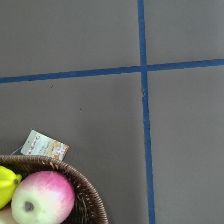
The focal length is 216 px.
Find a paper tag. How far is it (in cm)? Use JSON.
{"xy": [44, 145], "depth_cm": 36.0}
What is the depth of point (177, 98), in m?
0.346
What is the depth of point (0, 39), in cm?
38.0
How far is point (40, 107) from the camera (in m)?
0.371
